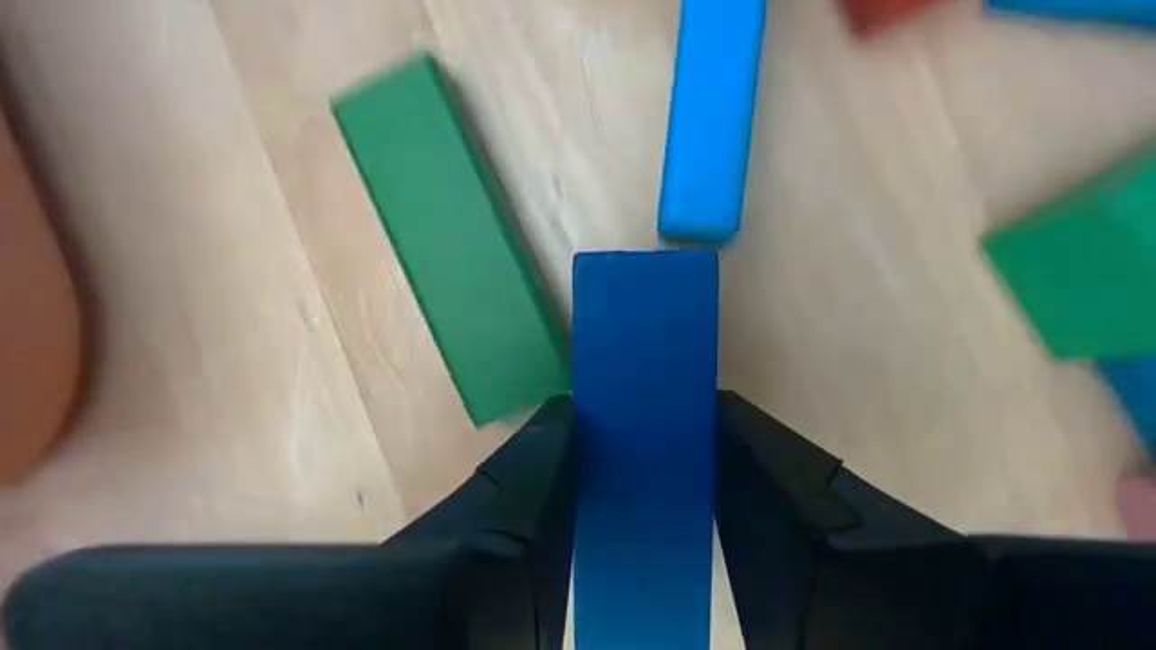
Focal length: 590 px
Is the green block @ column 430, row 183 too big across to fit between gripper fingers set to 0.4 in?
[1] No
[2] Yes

2

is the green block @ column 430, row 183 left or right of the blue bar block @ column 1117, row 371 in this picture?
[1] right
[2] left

2

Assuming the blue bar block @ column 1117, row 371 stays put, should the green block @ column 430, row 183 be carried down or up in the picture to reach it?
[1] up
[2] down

2

